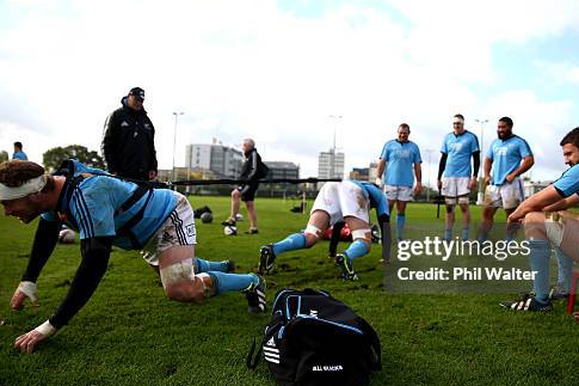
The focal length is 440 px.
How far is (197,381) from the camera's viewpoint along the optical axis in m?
2.80

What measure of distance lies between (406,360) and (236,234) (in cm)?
717

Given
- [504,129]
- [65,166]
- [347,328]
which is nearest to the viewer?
[347,328]

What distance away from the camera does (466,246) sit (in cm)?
810

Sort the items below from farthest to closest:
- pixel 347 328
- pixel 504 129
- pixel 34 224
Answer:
pixel 34 224 → pixel 504 129 → pixel 347 328

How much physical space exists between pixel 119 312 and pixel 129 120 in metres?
3.41

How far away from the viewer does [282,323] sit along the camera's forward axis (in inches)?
116

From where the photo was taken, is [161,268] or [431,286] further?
[431,286]

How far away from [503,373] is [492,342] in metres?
0.60

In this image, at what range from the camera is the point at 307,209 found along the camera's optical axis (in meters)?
23.4

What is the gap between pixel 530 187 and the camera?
5183 cm

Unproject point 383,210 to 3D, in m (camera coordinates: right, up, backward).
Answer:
(1.31, -0.25, -6.00)

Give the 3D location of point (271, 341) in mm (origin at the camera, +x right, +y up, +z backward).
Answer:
(-111, -951, -2868)

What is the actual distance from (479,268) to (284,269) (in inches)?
115

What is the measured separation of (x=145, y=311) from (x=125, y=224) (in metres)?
1.11

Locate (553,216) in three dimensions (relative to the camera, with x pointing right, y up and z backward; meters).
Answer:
(2.71, -0.25, -4.35)

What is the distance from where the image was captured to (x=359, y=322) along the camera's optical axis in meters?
2.86

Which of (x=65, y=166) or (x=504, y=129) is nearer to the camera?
(x=65, y=166)

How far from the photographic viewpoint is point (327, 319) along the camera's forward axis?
2.83 meters

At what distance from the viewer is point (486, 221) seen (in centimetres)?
834

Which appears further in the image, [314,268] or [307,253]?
[307,253]

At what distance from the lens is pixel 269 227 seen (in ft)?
40.0

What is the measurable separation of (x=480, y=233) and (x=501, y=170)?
1.50m
